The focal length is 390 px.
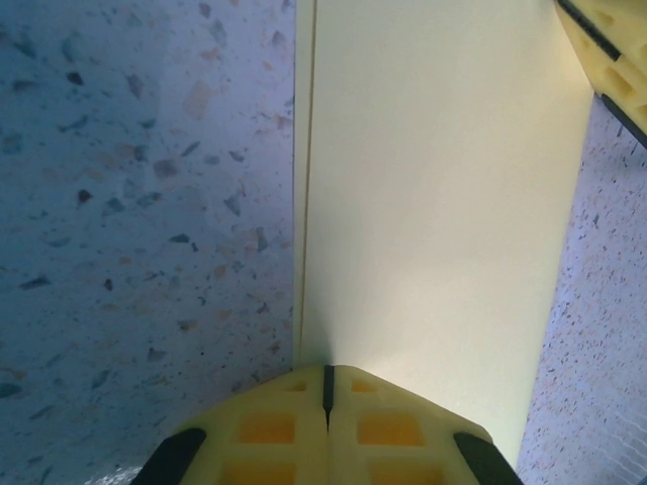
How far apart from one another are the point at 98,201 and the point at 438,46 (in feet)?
0.227

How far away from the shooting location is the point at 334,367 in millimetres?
87

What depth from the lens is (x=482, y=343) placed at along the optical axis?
129mm

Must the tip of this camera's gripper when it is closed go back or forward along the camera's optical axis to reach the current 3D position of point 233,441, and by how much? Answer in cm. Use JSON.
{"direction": "back", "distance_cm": 3.1}

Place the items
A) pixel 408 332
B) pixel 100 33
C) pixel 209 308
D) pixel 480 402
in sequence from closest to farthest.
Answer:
pixel 100 33, pixel 209 308, pixel 408 332, pixel 480 402

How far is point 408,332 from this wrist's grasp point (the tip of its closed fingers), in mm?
27

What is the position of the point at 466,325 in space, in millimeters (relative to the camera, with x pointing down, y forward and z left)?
(26, 120, -44)

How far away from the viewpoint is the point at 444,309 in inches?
4.37

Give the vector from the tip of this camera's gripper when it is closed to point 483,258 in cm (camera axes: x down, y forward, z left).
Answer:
(-3.0, 2.0, -4.5)

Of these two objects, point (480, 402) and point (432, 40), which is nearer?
point (432, 40)

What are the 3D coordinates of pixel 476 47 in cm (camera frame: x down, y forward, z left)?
(-4.2, 8.5, -3.3)

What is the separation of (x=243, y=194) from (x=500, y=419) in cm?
14.7

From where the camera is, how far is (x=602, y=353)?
0.197m

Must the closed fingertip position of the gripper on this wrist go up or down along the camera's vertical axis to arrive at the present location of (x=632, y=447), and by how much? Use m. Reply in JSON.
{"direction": "down", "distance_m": 0.127}

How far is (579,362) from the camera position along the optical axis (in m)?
0.184

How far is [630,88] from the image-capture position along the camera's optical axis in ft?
0.312

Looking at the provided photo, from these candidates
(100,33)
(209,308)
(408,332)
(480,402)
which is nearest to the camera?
(100,33)

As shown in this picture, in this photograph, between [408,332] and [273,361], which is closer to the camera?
[273,361]

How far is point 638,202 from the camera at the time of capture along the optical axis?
15.8cm

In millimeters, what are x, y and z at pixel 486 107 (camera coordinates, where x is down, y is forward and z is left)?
(-32, 93, -39)

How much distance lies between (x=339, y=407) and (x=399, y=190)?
4.6cm

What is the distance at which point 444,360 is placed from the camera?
12.0cm

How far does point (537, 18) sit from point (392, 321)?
0.265 ft

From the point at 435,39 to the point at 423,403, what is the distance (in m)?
0.071

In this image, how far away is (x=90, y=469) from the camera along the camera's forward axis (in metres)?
0.070

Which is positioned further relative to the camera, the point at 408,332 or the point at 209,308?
the point at 408,332

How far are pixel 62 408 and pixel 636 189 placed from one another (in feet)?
0.637
